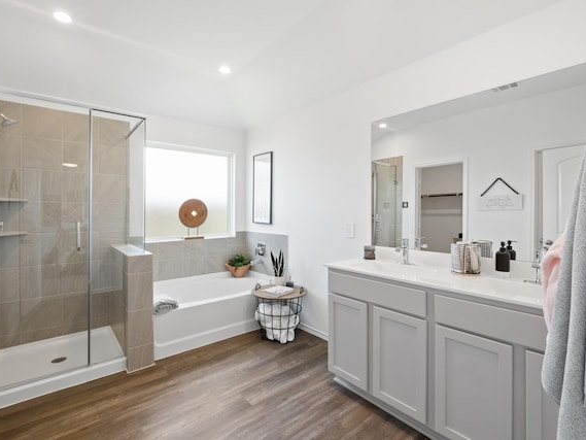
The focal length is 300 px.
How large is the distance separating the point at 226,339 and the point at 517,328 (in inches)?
96.2

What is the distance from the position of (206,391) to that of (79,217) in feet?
6.32

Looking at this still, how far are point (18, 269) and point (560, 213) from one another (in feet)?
13.1

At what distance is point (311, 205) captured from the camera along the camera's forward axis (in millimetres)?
3122

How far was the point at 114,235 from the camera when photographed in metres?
2.97

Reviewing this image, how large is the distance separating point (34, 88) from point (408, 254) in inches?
137

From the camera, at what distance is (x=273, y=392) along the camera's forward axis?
2.13 metres

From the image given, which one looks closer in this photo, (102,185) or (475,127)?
(475,127)

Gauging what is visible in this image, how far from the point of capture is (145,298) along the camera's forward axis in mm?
2483

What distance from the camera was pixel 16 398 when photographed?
2.01 meters

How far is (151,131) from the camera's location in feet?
10.9

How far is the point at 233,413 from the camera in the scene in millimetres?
1913

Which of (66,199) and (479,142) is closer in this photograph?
(479,142)

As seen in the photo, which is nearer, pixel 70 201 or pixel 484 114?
pixel 484 114

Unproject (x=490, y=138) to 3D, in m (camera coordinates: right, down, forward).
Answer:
(1.23, -0.51, 1.88)

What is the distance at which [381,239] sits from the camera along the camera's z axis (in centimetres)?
250

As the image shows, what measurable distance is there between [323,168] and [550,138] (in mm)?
1723

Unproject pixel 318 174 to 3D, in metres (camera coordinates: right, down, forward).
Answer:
(0.26, -0.46, 3.03)

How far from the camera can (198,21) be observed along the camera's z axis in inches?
87.9

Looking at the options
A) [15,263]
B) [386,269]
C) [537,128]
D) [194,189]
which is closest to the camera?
[537,128]

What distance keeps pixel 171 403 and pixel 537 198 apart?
2595 millimetres

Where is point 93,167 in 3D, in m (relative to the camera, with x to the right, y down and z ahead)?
(-1.83, -0.48, 2.74)

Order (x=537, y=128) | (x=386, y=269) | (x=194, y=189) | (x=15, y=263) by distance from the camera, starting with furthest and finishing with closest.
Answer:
1. (x=194, y=189)
2. (x=15, y=263)
3. (x=386, y=269)
4. (x=537, y=128)
